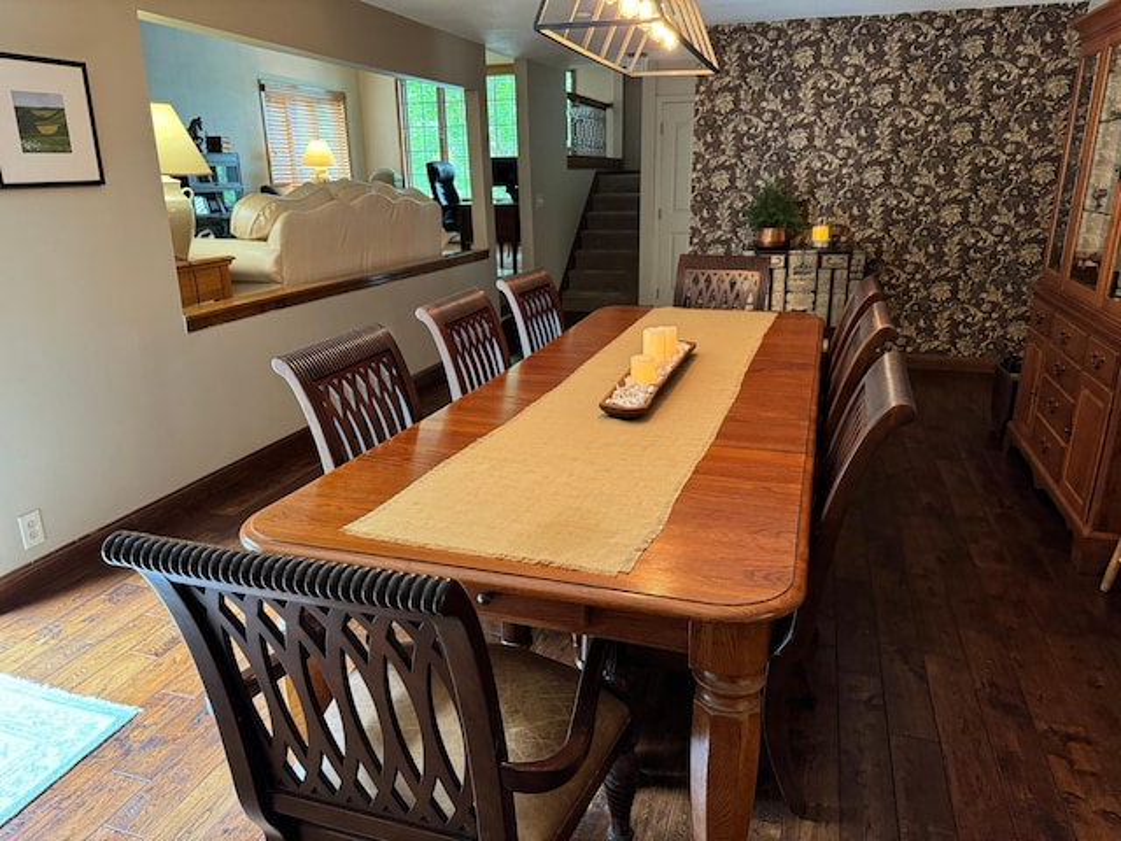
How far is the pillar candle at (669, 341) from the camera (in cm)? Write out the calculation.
Endpoints: (667, 325), (669, 360)
Physical span ≈ 10.8 cm
Span in the image = √((669 - 667)² + (360 - 325)²) = 35 px
Focal length ≈ 780 px
Depth = focal length × physical span / span in the image = 780 × 10.8 / 35 = 240.7 cm
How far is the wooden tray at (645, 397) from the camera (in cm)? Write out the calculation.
Endpoints: (684, 340), (614, 418)
Physical span ≈ 27.5 cm
Span in the image = √((684 - 614)² + (418 - 340)²) = 105 px
Depth = focal length × physical span / span in the image = 780 × 27.5 / 105 = 204.3 cm
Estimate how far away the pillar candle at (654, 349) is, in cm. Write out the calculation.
Endpoints: (656, 327), (658, 366)
Physical span ≈ 12.0 cm
Span in the image = √((658 - 656)² + (366 - 327)²) = 39 px
Depth = focal length × physical span / span in the image = 780 × 12.0 / 39 = 240.0 cm
